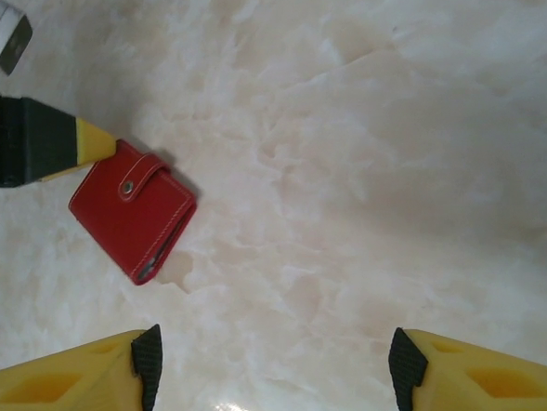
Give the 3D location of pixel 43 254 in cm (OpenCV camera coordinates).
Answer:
(-22.2, 4.7, 34.8)

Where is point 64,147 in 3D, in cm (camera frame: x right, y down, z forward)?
(-15.1, -4.2, 26.2)

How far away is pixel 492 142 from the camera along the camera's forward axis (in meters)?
0.182

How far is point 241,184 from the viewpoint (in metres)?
0.252

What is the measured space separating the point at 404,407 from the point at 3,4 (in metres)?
0.332

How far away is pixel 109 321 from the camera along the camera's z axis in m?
0.286

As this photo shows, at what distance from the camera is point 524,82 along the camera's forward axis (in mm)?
181

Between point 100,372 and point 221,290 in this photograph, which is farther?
point 221,290

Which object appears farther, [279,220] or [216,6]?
[216,6]

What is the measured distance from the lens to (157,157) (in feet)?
0.922

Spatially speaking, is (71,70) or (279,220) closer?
(279,220)

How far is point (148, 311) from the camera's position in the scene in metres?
0.269

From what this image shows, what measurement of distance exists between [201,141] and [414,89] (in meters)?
0.154

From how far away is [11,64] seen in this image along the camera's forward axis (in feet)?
0.900

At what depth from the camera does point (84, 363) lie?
7.2 centimetres

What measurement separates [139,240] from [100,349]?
197 mm

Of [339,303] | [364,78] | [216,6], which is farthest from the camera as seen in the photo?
[216,6]

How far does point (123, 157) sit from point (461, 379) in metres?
0.283

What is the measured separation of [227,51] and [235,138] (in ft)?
0.247

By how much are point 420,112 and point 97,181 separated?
24.7 centimetres

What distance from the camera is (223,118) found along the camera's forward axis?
0.894 ft

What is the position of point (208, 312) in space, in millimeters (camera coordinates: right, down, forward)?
(-43, 72, 243)

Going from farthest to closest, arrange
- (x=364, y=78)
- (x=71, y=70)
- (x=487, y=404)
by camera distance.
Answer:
(x=71, y=70) > (x=364, y=78) > (x=487, y=404)
